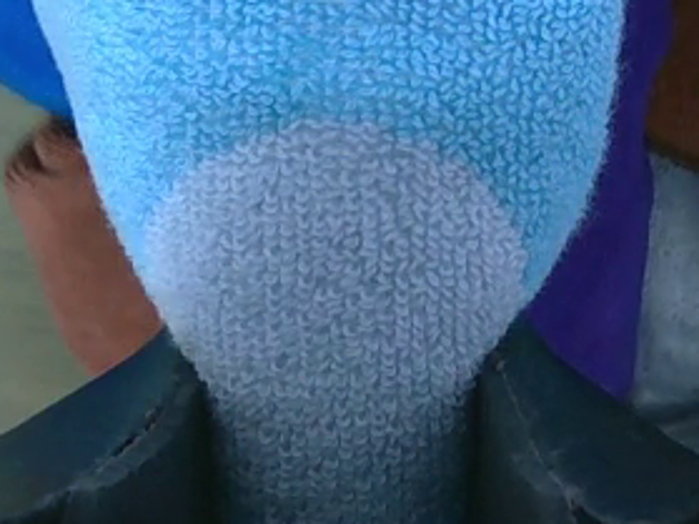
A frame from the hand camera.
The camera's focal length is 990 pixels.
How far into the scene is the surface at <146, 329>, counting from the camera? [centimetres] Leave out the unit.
22.4

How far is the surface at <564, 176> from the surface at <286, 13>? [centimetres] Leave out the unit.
3.5

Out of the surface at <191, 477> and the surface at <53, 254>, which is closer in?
surface at <191, 477>

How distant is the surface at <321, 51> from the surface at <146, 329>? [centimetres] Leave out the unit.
14.3

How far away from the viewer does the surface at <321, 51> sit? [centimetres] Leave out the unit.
9.2

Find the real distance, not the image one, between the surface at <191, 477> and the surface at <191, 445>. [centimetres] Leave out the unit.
0.4

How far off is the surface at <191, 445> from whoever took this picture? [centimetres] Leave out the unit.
10.2

